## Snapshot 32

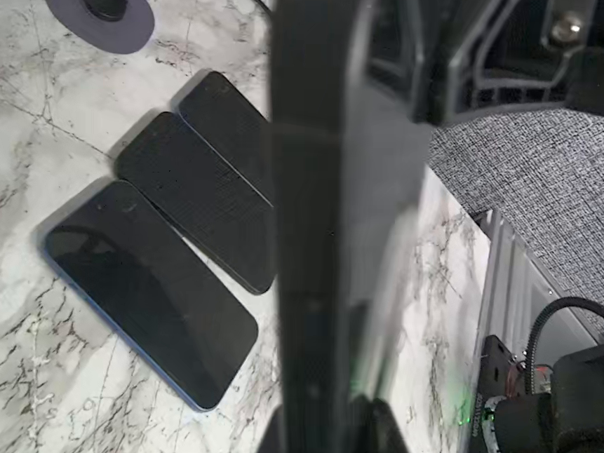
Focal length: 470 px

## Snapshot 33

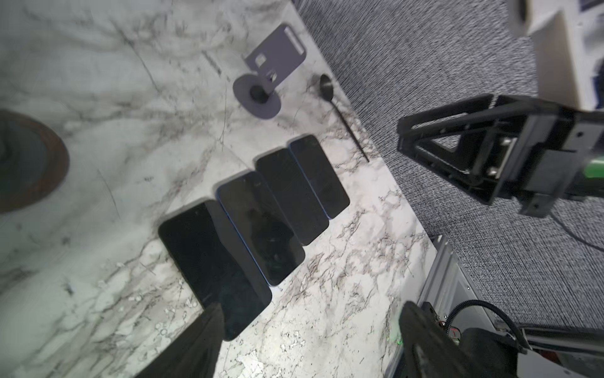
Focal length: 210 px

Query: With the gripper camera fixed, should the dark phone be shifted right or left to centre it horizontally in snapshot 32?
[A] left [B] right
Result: [B] right
